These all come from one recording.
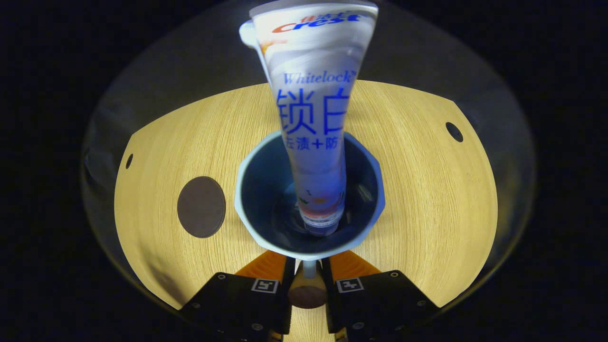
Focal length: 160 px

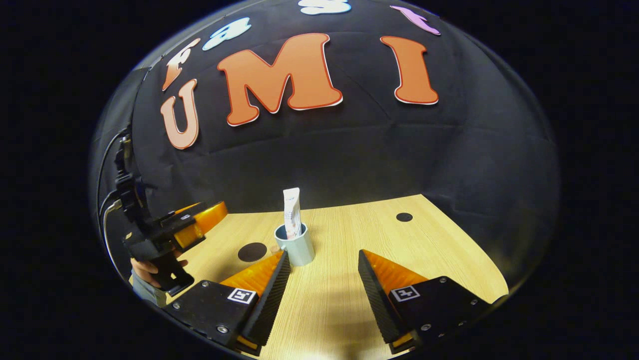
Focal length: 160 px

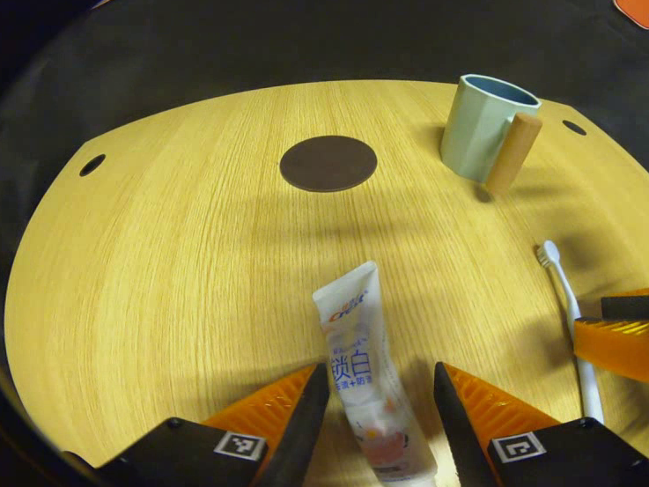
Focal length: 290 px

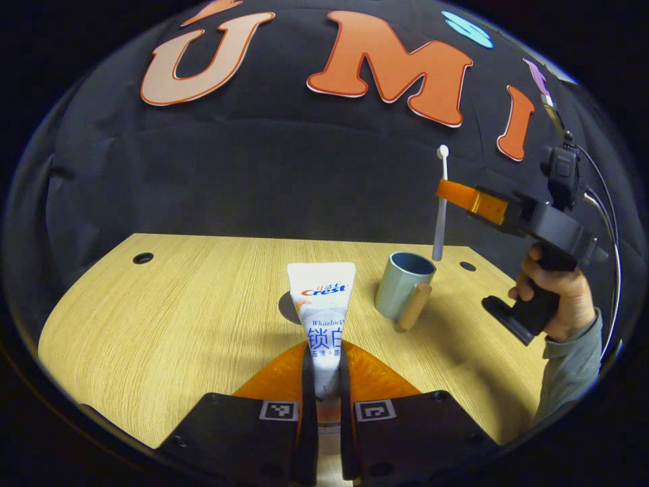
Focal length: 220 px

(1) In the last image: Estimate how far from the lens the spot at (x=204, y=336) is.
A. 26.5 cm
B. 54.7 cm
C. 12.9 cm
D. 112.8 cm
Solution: A. 26.5 cm
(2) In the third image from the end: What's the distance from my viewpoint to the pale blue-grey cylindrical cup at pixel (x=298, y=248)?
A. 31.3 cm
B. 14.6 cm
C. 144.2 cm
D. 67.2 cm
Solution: A. 31.3 cm
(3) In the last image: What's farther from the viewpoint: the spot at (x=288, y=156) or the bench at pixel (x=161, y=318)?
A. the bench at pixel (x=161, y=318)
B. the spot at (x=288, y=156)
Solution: B. the spot at (x=288, y=156)
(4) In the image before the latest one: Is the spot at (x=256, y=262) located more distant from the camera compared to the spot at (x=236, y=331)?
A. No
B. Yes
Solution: B. Yes
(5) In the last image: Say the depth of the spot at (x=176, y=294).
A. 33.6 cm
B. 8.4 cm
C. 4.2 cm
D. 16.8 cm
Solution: A. 33.6 cm
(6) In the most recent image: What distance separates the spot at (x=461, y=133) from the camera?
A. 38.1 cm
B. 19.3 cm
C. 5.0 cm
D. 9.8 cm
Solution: A. 38.1 cm
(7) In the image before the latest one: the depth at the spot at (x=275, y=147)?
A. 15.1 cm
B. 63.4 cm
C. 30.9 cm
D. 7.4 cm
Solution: C. 30.9 cm
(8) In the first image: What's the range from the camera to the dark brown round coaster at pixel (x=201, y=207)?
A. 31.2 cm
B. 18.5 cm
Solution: B. 18.5 cm
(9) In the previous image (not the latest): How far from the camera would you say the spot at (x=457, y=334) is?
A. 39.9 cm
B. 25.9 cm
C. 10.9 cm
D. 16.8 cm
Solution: D. 16.8 cm
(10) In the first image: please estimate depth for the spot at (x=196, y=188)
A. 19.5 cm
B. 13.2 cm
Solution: A. 19.5 cm
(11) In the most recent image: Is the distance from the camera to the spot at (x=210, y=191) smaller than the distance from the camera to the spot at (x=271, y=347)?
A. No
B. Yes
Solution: A. No
